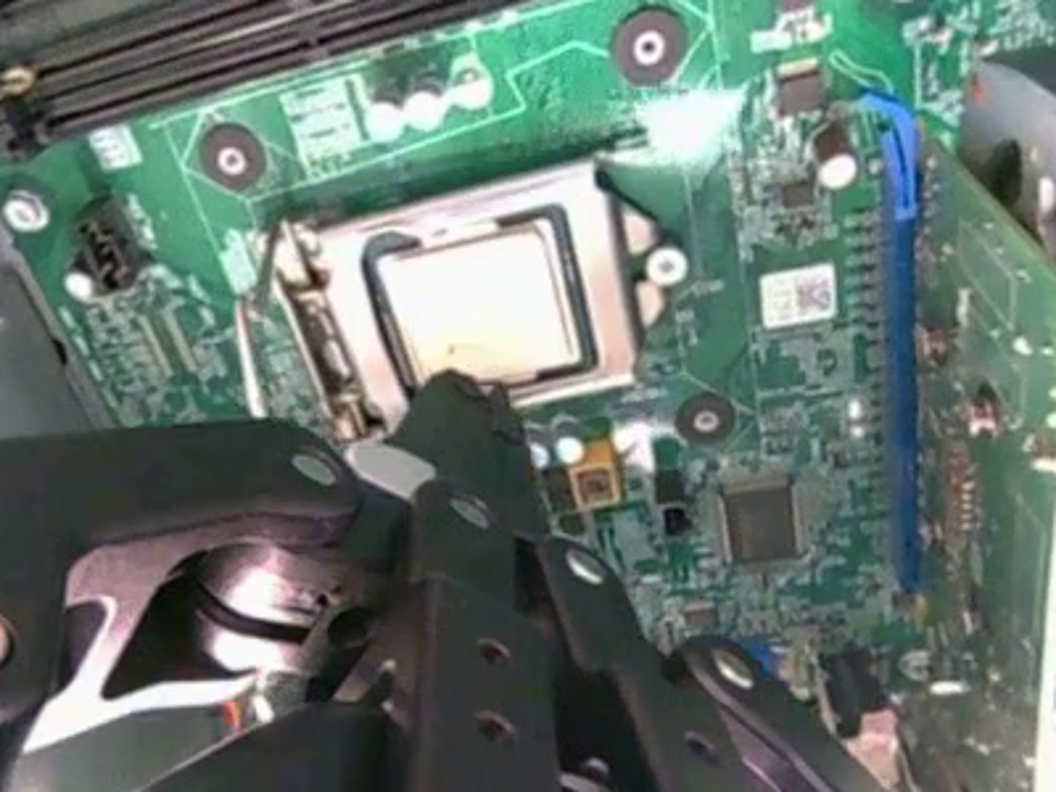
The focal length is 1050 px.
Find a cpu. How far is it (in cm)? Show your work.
Position in the image: (481, 304)
Opposite edges: (391, 333), (566, 292)
Span in the image = √((566 − 391)² + (333 − 292)²) = 180 px
Real span ≈ 3.4 cm
Depth = focal length × real span ÷ span in the image = 1050 × 3.4 ÷ 180 = 19.8 cm
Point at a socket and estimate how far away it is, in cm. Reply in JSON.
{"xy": [582, 201], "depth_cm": 18.5}
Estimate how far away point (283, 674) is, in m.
0.115
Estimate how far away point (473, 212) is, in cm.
18.8
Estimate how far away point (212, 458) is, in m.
0.108
